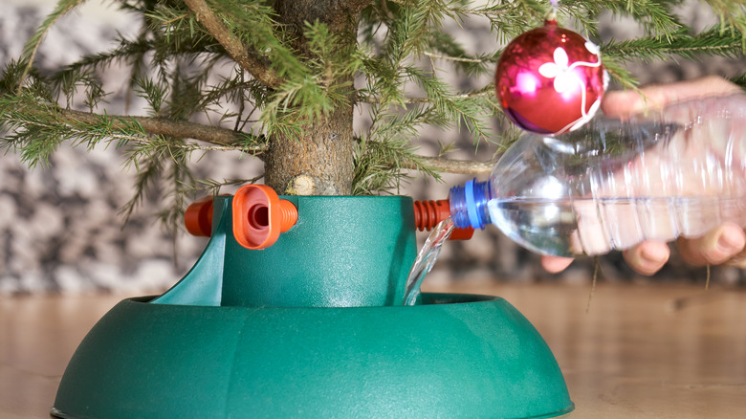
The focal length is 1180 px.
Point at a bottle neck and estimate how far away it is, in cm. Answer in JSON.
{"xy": [471, 205], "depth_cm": 71.5}
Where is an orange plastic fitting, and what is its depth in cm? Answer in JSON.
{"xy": [261, 216], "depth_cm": 70.0}
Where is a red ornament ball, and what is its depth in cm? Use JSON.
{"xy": [550, 79], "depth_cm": 57.9}
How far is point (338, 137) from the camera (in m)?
0.769
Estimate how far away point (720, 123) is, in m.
0.780
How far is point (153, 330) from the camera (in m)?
0.670
